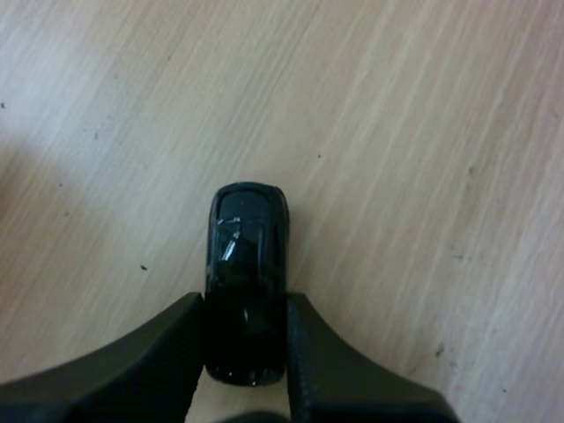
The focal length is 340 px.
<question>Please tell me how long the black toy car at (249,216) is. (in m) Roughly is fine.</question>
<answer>0.07</answer>
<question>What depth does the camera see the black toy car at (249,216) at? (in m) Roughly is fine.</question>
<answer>0.11</answer>
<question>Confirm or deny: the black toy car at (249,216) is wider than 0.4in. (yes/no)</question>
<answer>Yes</answer>
